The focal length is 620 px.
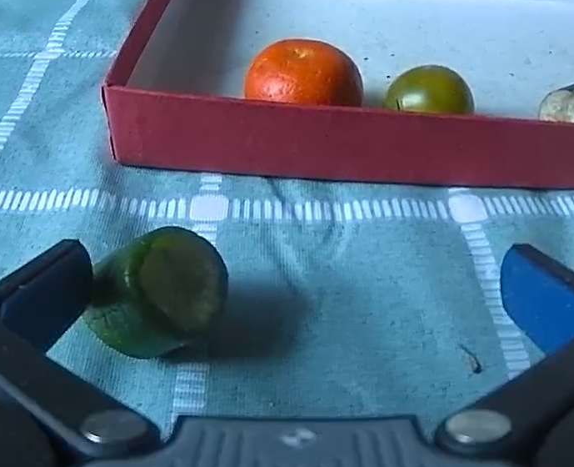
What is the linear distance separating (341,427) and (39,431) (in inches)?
1.31

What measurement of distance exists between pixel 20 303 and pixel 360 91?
0.509 feet

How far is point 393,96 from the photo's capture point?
0.221 m

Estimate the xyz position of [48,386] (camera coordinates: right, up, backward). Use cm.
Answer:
(-3.0, -2.1, -7.4)

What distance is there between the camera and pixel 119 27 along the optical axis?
301mm

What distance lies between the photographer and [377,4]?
329 millimetres

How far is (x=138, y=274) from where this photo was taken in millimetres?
144

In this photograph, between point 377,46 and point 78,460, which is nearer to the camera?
point 78,460

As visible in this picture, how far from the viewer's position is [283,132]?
20.6 cm

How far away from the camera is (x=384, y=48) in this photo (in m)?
0.293

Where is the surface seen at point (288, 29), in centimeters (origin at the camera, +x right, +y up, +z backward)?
(0.1, 10.4, -30.6)

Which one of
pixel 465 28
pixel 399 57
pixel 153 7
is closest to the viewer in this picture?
pixel 153 7

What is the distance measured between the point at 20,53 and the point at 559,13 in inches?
12.25

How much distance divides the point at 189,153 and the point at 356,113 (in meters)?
0.061

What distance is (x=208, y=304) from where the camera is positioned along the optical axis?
0.513ft

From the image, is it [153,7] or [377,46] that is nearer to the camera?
[153,7]

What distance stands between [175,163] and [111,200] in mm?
28

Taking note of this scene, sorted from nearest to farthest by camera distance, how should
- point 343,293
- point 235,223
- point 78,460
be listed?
1. point 78,460
2. point 343,293
3. point 235,223

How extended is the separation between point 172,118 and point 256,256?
0.055 metres

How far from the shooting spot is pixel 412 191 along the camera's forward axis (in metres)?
0.222

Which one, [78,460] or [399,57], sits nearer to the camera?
[78,460]

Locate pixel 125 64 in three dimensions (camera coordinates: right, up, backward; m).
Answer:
(-0.062, 0.062, -0.223)

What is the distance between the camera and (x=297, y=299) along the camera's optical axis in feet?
0.610
